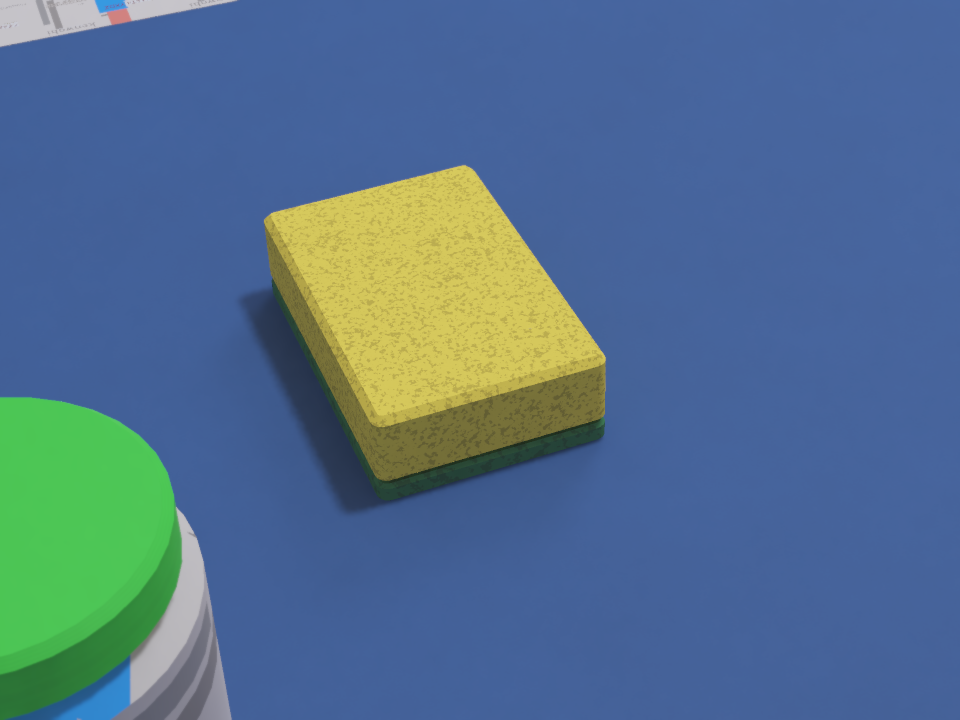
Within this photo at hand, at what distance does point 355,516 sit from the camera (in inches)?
19.13

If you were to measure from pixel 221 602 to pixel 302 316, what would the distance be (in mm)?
93

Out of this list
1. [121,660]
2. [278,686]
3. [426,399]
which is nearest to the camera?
[121,660]

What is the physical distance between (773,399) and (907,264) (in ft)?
0.244

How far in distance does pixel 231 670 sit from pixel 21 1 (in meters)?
0.338

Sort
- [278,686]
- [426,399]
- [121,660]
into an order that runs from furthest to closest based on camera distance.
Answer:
[426,399]
[278,686]
[121,660]

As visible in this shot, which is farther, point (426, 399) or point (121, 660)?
point (426, 399)

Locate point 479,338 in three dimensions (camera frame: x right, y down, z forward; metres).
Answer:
(0.000, -0.006, 0.494)

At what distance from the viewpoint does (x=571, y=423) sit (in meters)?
0.496

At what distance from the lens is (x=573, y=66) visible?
649 millimetres

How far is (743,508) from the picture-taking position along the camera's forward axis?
484mm

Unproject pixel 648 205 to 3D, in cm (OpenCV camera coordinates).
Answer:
(5.2, -4.7, 58.6)

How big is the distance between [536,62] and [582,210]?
0.289ft

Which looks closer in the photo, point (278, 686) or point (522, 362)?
point (278, 686)

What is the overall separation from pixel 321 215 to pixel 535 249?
0.070m

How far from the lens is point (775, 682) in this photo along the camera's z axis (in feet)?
1.443

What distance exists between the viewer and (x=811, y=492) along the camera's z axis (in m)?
0.487

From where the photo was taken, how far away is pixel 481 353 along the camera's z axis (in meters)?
0.490

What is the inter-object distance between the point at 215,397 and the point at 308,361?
0.028 metres

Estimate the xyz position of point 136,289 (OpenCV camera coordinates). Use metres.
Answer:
(-0.101, -0.021, 0.561)

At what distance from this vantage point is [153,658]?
33.7 cm

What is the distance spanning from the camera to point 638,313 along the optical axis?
1.789 feet

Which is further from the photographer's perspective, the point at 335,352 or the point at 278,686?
the point at 335,352
